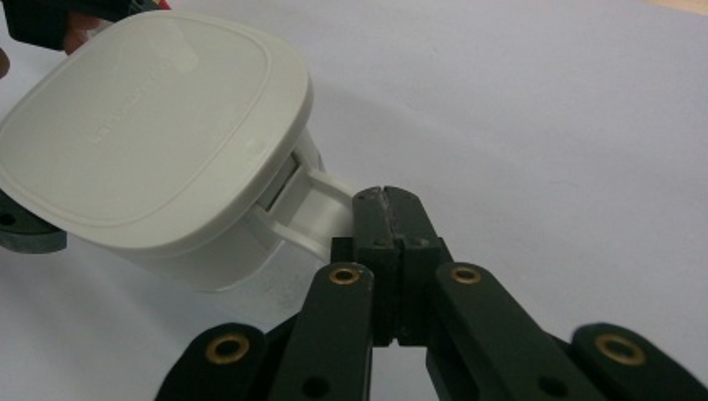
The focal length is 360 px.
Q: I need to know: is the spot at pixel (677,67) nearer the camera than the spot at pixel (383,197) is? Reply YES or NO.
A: NO
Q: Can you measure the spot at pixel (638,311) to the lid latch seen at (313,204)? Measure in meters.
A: 0.156 m
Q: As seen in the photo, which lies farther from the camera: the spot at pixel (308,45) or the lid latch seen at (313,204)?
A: the spot at pixel (308,45)
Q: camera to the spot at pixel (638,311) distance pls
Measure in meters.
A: 0.156 m
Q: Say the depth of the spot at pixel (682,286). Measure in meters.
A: 0.158 m
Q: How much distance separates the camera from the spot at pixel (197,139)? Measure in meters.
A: 0.090 m
